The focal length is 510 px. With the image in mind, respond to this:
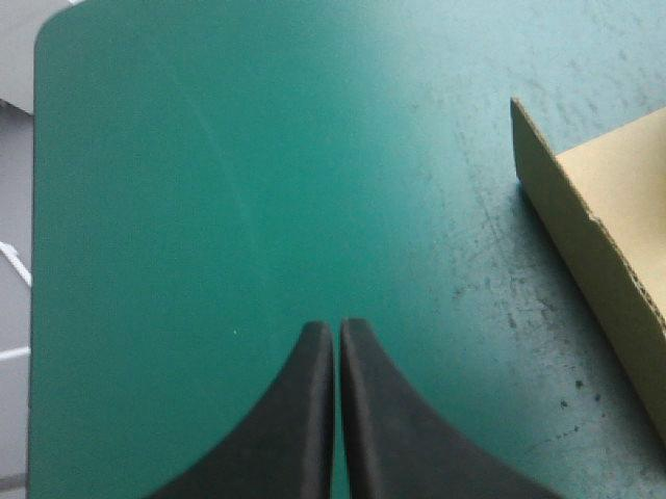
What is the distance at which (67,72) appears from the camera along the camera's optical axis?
0.473 metres

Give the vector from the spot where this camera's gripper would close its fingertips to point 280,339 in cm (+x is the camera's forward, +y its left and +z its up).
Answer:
(21.2, 3.3, -4.3)

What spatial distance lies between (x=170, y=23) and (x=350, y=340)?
0.420 metres

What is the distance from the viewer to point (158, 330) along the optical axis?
0.364 metres

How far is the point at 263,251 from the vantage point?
0.354 meters

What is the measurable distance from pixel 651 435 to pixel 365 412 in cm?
24.5

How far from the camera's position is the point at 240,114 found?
1.292 feet

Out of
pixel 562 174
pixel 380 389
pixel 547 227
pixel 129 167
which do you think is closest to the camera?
pixel 380 389

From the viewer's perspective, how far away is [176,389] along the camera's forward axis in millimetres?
346

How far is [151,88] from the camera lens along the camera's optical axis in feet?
1.420

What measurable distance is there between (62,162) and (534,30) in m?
0.382

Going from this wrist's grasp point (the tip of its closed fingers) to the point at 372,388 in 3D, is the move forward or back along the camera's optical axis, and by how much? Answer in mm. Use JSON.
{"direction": "back", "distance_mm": 34}

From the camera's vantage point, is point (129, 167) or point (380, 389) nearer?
point (380, 389)

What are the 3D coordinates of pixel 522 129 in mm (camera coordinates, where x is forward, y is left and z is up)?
(241, -90, 44)

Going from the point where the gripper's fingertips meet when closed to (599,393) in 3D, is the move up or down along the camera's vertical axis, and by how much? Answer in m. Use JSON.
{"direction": "down", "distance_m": 0.056}

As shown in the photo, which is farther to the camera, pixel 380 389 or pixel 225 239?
pixel 225 239

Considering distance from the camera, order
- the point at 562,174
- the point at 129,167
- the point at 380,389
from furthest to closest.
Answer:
the point at 129,167 → the point at 562,174 → the point at 380,389

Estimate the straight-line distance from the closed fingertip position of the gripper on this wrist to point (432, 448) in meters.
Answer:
0.053

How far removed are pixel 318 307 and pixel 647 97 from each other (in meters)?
0.230

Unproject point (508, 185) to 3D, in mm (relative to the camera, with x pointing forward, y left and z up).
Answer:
(312, -108, 23)

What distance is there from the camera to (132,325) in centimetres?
37.2

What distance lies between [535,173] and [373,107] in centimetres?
13.4

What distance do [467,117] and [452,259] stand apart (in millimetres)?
94

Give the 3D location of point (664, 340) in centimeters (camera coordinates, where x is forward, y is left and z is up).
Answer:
(18.3, -11.8, -4.1)

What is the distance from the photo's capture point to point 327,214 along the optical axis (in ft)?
1.136

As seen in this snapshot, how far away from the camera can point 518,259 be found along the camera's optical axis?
298 mm
